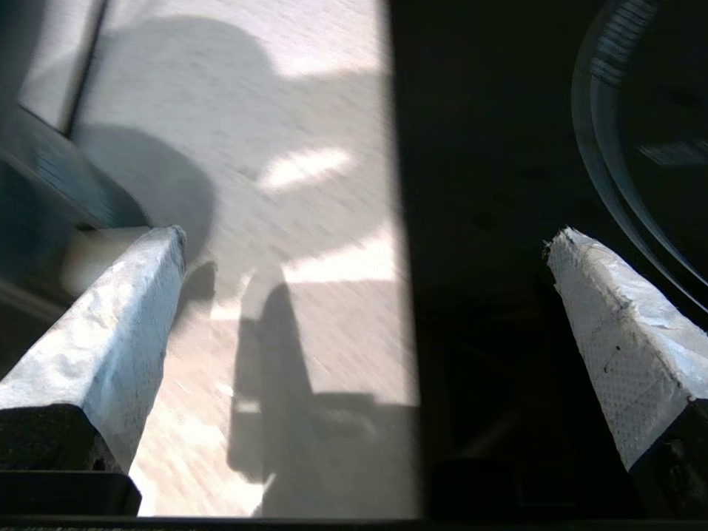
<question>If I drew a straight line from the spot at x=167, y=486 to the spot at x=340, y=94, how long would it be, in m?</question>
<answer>0.164</answer>
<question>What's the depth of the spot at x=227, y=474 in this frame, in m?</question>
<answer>0.148</answer>
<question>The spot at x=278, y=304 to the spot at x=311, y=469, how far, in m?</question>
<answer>0.056</answer>
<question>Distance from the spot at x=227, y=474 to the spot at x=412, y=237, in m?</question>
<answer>0.100</answer>
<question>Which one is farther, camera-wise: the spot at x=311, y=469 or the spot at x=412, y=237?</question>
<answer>spot at x=412, y=237</answer>
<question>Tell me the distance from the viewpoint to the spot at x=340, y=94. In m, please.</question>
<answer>0.205</answer>
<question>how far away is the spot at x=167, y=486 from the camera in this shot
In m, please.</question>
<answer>0.151</answer>
